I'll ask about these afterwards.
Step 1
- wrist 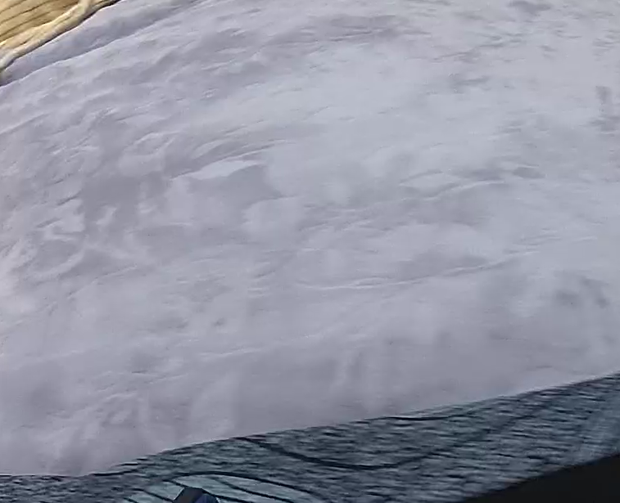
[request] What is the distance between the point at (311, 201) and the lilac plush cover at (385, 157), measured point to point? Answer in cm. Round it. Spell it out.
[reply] Five centimetres
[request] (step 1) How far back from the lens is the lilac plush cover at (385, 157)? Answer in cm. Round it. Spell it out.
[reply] Twenty-six centimetres
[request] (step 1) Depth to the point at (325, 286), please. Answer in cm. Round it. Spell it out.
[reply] Twenty-one centimetres
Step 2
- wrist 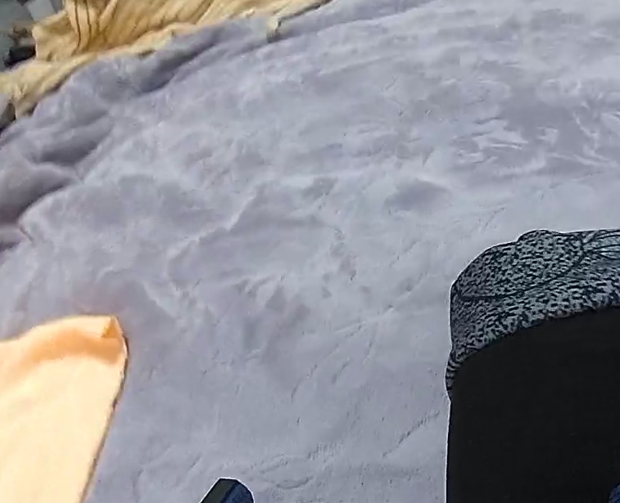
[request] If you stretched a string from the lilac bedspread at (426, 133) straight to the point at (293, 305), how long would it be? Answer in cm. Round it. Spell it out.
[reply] Fifteen centimetres
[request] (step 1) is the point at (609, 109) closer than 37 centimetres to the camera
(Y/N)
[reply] Y
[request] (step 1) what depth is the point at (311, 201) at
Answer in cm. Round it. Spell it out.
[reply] Twenty-four centimetres
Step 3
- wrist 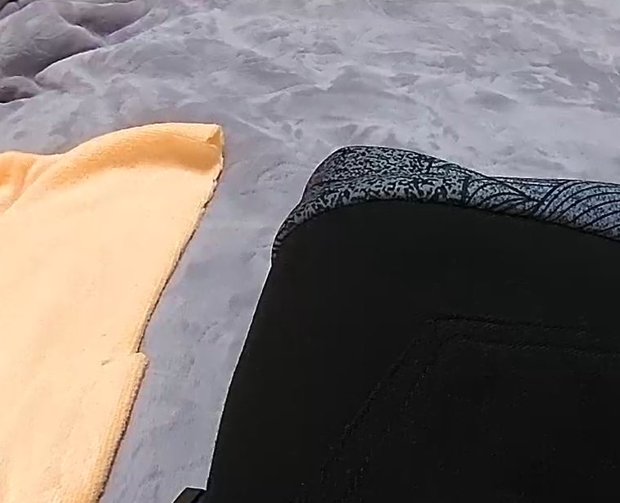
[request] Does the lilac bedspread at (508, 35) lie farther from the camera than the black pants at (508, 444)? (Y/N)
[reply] Y
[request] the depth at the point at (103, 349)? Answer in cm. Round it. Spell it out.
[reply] Eighteen centimetres
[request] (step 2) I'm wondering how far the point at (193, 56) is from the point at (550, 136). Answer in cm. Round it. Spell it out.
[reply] Forty-eight centimetres
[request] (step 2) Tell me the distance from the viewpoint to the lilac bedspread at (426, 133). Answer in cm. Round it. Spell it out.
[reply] Thirty-one centimetres
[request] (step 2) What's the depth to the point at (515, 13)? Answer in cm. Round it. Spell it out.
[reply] Forty-two centimetres
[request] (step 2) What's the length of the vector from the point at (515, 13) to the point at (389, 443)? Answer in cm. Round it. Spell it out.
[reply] Forty-two centimetres
